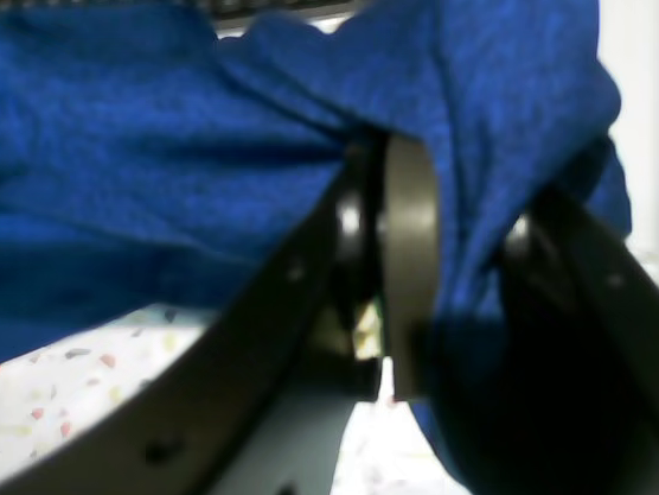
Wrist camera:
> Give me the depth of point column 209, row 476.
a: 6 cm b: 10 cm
a: 6 cm
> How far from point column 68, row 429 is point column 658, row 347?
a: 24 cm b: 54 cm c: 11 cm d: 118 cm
b: 54 cm
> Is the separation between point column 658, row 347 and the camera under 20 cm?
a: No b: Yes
b: Yes
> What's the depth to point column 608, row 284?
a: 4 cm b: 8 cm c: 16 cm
b: 8 cm
